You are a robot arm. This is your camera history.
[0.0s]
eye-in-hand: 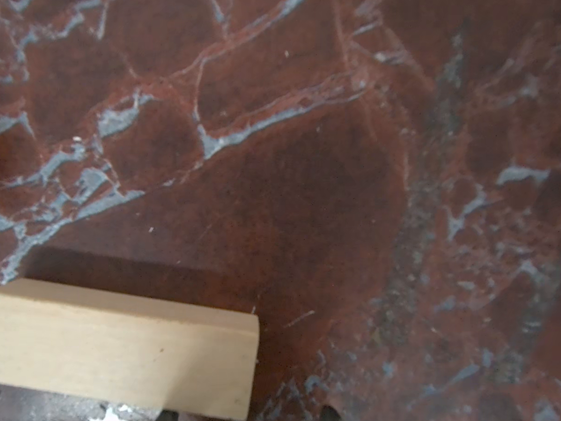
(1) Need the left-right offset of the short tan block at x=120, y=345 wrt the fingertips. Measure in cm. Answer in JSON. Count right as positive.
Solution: {"right_cm": -3.3}
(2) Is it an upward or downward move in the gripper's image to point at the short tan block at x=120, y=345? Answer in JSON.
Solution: {"estimate": "up"}
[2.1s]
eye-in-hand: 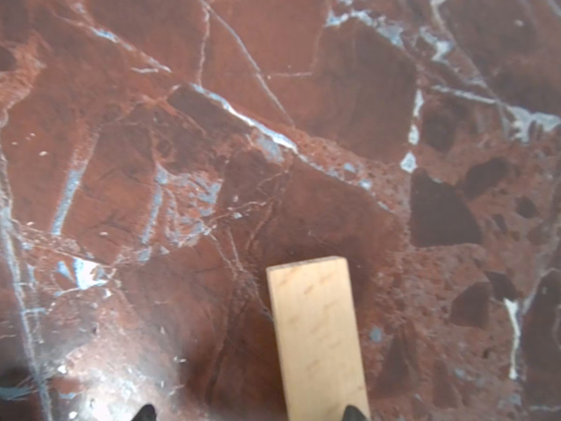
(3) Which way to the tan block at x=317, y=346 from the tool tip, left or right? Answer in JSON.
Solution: {"estimate": "right"}
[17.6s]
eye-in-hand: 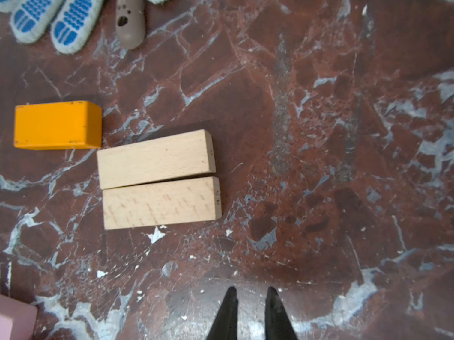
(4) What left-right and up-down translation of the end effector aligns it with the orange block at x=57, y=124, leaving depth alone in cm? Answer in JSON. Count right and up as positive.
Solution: {"right_cm": -13.0, "up_cm": 5.7}
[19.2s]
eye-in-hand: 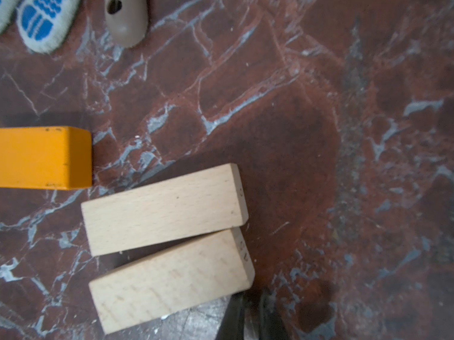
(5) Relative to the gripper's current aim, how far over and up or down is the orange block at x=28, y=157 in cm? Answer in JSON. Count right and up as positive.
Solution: {"right_cm": -10.8, "up_cm": 5.2}
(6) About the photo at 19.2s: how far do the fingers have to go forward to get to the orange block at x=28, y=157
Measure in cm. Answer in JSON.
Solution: {"estimate_cm": 3.4}
